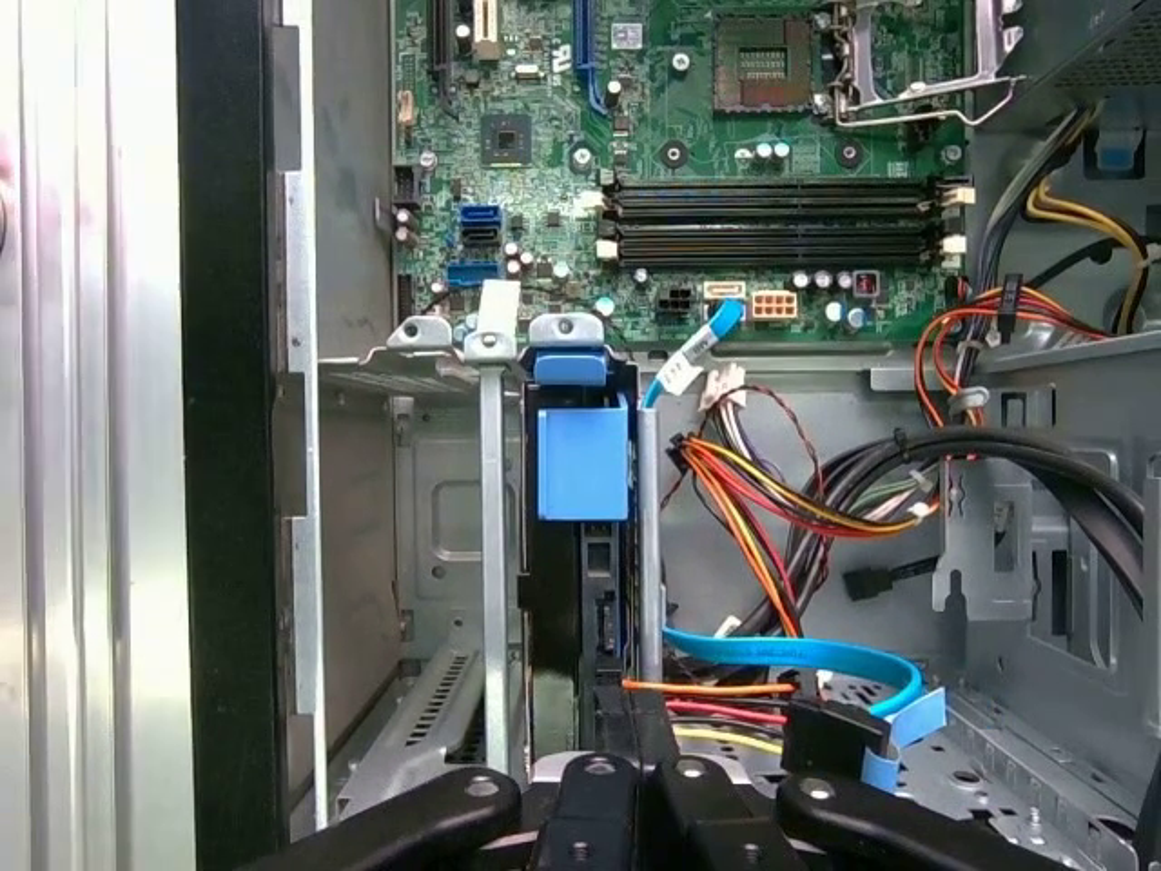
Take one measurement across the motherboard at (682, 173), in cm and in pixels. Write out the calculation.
Actual size ≈ 24.3 cm
Opposite edges: (394, 173), (962, 173)
Apparent size = 962 - 394 = 568 px
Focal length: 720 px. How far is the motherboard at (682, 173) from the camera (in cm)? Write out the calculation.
Distance from the camera = focal length * actual size / apparent size = 720 * 24.3 / 568 = 30.8 cm
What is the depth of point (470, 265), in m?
0.30
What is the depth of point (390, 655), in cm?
29.4
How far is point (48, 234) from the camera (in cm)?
32.9
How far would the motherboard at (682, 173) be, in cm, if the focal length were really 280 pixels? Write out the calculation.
Distance from the camera = focal length * actual size / apparent size = 280 * 24.3 / 568 = 12.0 cm
